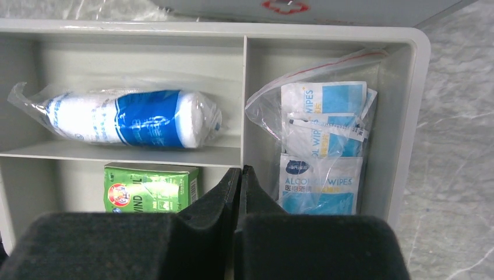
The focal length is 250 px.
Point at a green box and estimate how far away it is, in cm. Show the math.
Location: (146, 188)
Opposite edges: (105, 187), (197, 189)
Span in the image = sqrt((197 - 105)**2 + (189 - 187)**2) = 92 px
Actual span ~ 5.8 cm
Depth = focal length * actual span / span in the image = 250 * 5.8 / 92 = 15.8 cm
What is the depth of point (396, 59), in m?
0.130
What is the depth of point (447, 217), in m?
0.269
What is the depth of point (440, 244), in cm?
27.4
